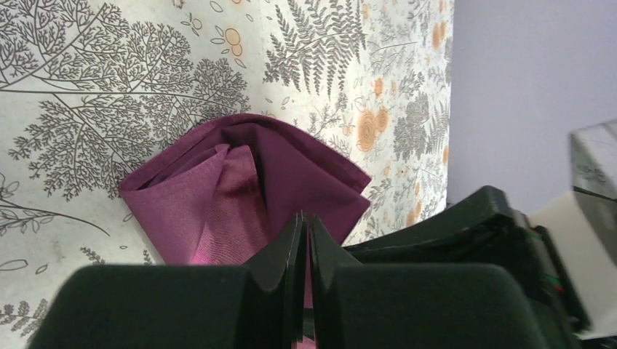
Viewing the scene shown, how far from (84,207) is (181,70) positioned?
0.08m

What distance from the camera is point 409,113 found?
0.45 metres

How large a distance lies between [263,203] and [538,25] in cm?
64.3

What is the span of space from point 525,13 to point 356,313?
0.73m

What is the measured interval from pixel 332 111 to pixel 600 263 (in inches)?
8.25

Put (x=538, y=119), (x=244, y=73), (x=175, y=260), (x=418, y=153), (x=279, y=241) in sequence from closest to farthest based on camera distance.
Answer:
(x=279, y=241) → (x=175, y=260) → (x=244, y=73) → (x=418, y=153) → (x=538, y=119)

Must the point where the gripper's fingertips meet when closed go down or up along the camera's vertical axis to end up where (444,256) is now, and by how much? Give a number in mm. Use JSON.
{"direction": "down", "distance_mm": 22}

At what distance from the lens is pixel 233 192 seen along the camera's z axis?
0.617 feet

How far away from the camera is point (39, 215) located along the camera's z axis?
123 mm

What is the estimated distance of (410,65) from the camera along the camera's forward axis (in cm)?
43.1

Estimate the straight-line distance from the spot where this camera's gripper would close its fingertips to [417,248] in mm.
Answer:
62

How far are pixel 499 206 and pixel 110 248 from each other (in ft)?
0.61

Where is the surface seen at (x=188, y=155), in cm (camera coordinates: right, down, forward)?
(-6.6, -1.2, 16.8)

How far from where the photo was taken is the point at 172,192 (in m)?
0.15

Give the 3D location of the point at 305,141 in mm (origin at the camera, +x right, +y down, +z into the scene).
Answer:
(-3, -23, 197)

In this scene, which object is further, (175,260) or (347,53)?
(347,53)

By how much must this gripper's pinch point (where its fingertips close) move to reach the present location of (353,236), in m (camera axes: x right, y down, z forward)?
(0.050, 0.046, 0.197)

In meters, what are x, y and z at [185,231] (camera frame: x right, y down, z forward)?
(-0.064, 0.027, 0.160)

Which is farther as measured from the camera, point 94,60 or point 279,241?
point 94,60

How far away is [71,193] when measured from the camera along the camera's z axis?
0.13 m

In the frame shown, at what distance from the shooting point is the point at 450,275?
0.03 metres

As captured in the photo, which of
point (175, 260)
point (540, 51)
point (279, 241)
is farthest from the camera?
point (540, 51)

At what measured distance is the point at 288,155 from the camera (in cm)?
19.7

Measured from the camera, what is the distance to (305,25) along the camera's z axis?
0.24 m

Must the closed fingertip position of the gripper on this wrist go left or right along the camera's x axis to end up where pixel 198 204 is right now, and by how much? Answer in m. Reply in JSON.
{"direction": "left", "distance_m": 0.057}

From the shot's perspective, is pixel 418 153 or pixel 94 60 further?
pixel 418 153

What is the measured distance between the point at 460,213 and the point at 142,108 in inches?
6.58
